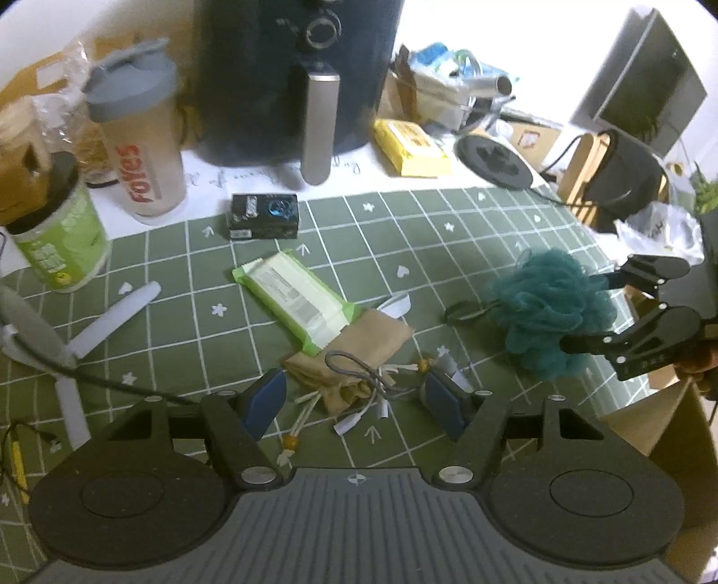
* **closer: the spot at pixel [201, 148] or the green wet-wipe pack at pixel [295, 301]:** green wet-wipe pack at pixel [295, 301]
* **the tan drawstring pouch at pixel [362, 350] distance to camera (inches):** 10.9
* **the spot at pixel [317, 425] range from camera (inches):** 10.2
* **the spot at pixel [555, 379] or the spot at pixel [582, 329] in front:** spot at pixel [582, 329]
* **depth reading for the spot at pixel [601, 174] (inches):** 20.8
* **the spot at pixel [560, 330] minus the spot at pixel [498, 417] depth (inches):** 6.7
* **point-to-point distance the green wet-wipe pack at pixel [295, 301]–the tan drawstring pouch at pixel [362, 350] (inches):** 2.8
